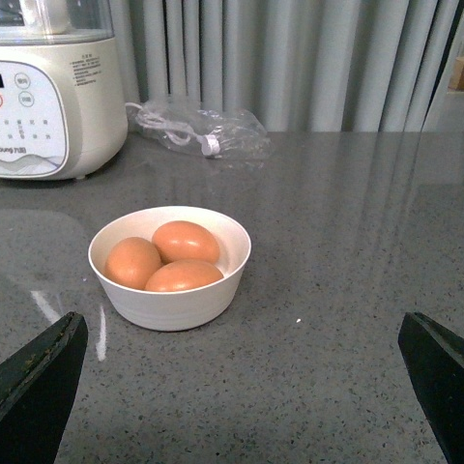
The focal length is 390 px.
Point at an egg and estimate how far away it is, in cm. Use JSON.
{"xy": [179, 239], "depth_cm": 30.8}
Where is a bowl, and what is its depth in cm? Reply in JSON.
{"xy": [166, 311], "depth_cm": 25.0}
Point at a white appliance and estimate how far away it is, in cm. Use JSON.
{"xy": [28, 87], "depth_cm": 41.5}
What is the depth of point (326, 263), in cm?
34.5
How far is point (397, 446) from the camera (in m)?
0.20
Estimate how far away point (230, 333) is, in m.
0.27
